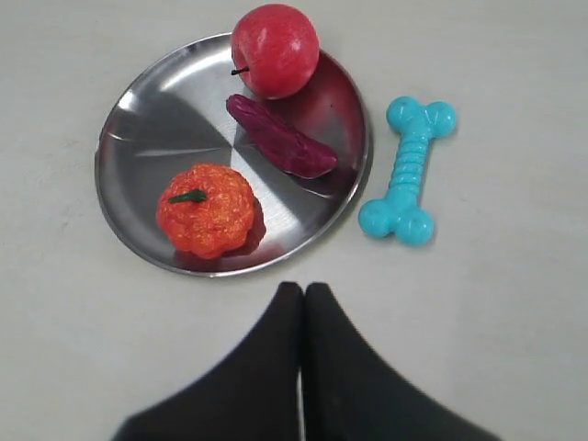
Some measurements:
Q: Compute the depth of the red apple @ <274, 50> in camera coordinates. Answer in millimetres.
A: Approx. 390mm
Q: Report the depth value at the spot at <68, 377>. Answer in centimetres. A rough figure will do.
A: Approx. 37cm
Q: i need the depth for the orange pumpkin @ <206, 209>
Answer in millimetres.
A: Approx. 355mm
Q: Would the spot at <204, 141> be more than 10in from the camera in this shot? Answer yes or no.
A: Yes
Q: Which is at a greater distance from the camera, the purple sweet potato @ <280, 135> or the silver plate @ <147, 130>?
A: The silver plate
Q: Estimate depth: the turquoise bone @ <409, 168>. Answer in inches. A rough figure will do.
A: Approx. 15in
